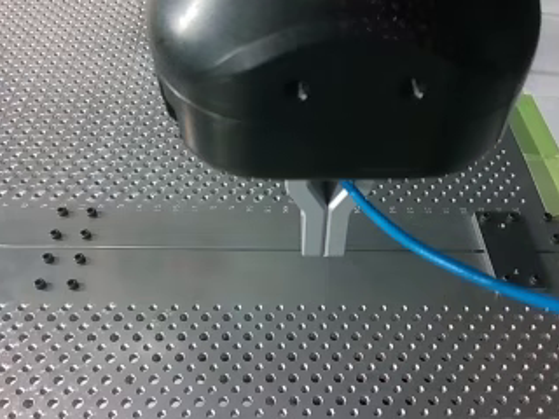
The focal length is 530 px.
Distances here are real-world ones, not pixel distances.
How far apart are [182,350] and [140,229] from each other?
147 mm

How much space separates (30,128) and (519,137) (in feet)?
1.989

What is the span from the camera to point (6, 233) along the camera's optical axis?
1.790 feet

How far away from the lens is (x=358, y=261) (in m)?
0.542

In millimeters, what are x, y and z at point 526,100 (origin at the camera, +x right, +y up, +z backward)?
(335, 148, -727)

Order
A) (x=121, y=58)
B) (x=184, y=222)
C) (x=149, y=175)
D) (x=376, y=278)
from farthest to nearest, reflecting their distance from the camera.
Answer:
1. (x=121, y=58)
2. (x=149, y=175)
3. (x=184, y=222)
4. (x=376, y=278)

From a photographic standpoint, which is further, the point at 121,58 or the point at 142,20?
the point at 142,20

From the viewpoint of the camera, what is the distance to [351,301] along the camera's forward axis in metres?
0.511

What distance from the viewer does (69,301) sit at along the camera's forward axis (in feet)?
1.636

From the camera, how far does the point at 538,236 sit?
573 mm

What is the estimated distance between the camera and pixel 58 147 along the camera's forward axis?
2.066 feet

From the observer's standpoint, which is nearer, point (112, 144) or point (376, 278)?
point (376, 278)

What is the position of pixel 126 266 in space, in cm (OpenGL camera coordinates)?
(-15.1, -5.6, -52.6)

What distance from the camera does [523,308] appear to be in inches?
20.29

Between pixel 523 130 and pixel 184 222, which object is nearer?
pixel 184 222

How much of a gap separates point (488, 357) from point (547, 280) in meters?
0.117

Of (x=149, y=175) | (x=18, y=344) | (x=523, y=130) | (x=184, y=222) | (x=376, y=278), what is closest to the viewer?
(x=18, y=344)

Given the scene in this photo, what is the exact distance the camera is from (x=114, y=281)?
1.687 ft

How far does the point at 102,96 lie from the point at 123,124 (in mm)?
64

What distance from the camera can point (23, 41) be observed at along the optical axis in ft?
2.504

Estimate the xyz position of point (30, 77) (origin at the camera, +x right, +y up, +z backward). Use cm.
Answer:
(-32.9, 17.4, -71.2)

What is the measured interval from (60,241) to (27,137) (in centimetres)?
17.2
